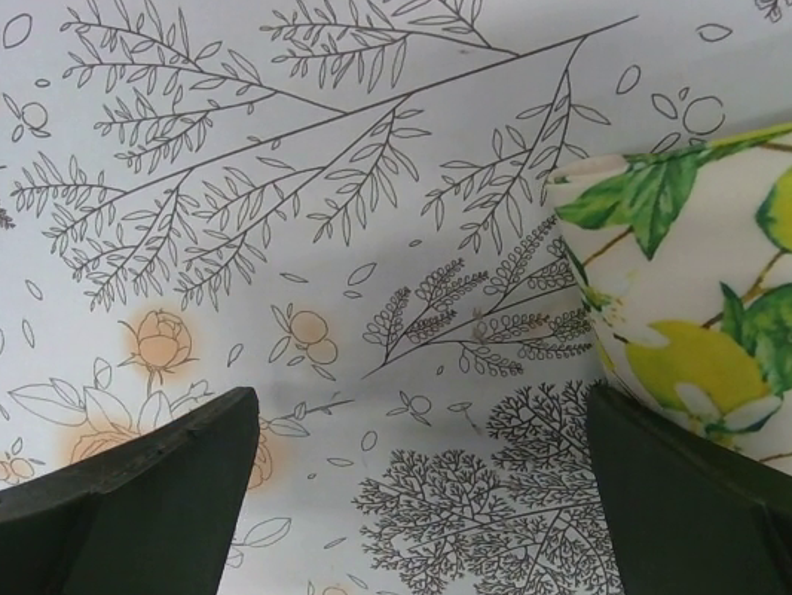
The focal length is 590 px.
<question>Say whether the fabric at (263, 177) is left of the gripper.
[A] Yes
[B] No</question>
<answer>A</answer>
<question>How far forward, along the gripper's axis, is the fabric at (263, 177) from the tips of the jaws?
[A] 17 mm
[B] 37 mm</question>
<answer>B</answer>
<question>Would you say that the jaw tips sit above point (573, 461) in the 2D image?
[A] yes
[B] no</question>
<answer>A</answer>
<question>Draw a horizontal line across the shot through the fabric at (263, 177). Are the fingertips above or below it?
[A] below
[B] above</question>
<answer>A</answer>
